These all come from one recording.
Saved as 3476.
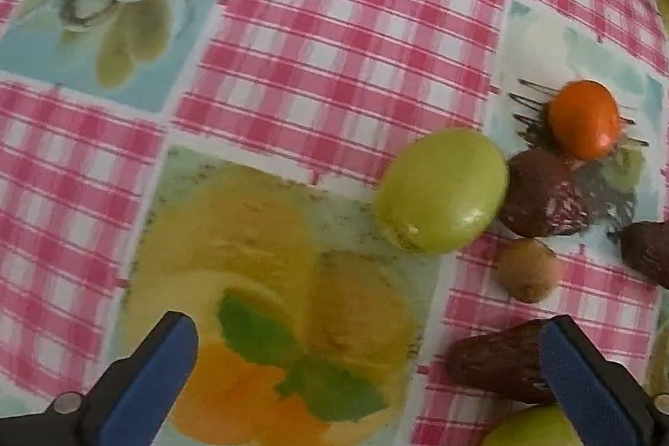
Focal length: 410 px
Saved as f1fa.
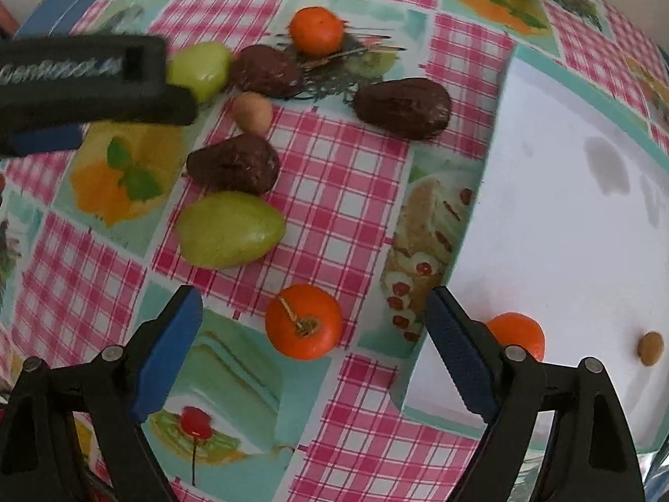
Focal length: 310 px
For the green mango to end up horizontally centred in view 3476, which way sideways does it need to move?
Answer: Left
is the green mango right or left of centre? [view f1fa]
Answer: Left
